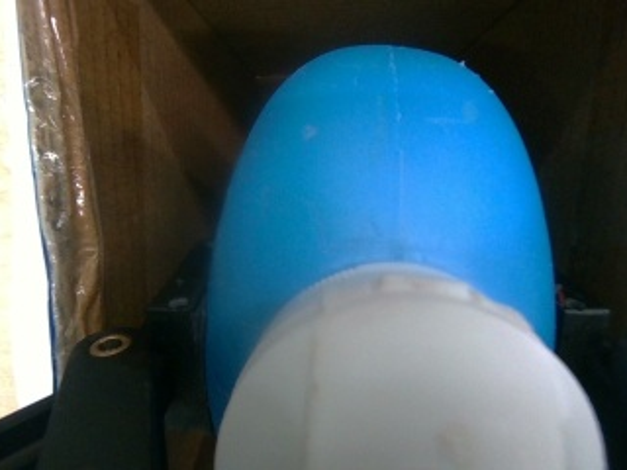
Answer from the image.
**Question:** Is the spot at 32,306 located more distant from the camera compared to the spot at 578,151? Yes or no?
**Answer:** yes

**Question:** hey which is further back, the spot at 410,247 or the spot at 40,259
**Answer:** the spot at 40,259

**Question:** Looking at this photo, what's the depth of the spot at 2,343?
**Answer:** around 25.8 centimetres

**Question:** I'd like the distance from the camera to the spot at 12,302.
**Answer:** around 25.4 centimetres

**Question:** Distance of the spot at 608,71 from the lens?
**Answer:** around 8.5 centimetres

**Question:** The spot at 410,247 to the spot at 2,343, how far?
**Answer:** around 28.5 centimetres

